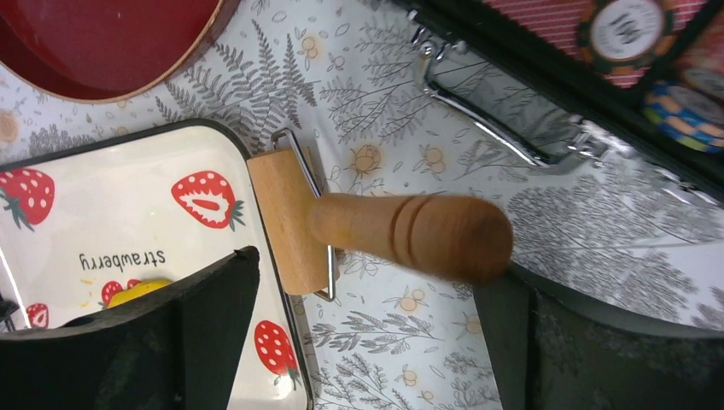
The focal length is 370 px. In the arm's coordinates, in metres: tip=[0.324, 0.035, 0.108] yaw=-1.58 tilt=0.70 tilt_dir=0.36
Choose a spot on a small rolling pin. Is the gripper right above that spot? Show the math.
Small rolling pin: at (440, 234)
Spot straight below the gripper: (411, 203)
Gap right in the picture ≈ 0.033 m
Gap up in the picture ≈ 0.017 m (as if seen from straight overhead; perspective puts the point's pixel below the landing spot)
Picture right, in the arm's axes = (cos(yaw), sin(yaw)) = (cos(-1.58), sin(-1.58)) = (-0.009, -1.000)
Picture up, in the arm's axes = (-sin(yaw), cos(yaw)) = (1.000, -0.009)
Move = gap right × picture right + gap up × picture up = 0.033 × (-0.009, -1.000) + 0.017 × (1.000, -0.009) = (0.017, -0.033) m
Target = tip + move = (0.324, 0.035) + (0.017, -0.033) = (0.341, 0.002) m
Distance to move = √(0.017² + (-0.033)²) = 0.037 m
Lined up (within 0.02 m)? 0.037 ≥ 0.02, so no
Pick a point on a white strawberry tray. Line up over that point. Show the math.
White strawberry tray: at (126, 213)
Spot straight below the gripper: (411, 203)
Gap right in the picture ≈ -0.250 m
Gap up in the picture ≈ -0.021 m
Picture right, in the arm's axes = (cos(yaw), sin(yaw)) = (cos(-1.58), sin(-1.58)) = (-0.009, -1.000)
Picture up, in the arm's axes = (-sin(yaw), cos(yaw)) = (1.000, -0.009)
Move = gap right × picture right + gap up × picture up = -0.250 × (-0.009, -1.000) + (-0.021) × (1.000, -0.009) = (-0.019, 0.250) m
Target = tip + move = (0.324, 0.035) + (-0.019, 0.250) = (0.305, 0.285) m
Distance to move = √((-0.019)² + 0.250²) = 0.251 m
Lined up to begin with (within 0.02 m)? 0.251 ≥ 0.02, so no
